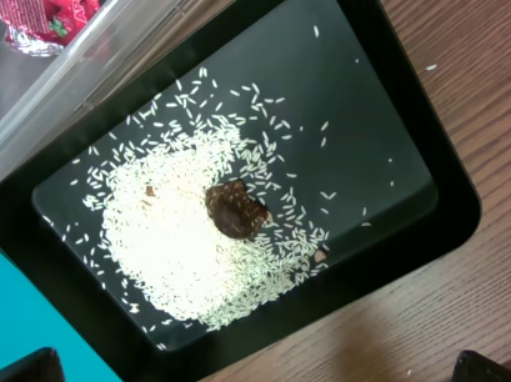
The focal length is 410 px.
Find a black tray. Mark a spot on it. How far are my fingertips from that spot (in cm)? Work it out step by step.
Where the fingertips would meet: pixel (254, 371), depth: about 9.5 cm
Black tray: pixel (424, 211), depth: about 27.8 cm
Ahead = object depth - fingertip depth = 27.8 - 9.5 = 18.3 cm
Right of the fingertips: about 11.6 cm
Down from the fingertips: about -4.3 cm
Straight-line distance = sqrt(ahead^2 + right^2 + down^2) = sqrt(18.3^2 + 11.6^2 + (-4.3)^2) = 22.1 cm
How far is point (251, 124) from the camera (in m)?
0.26
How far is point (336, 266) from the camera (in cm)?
29.5
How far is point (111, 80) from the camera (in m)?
0.26
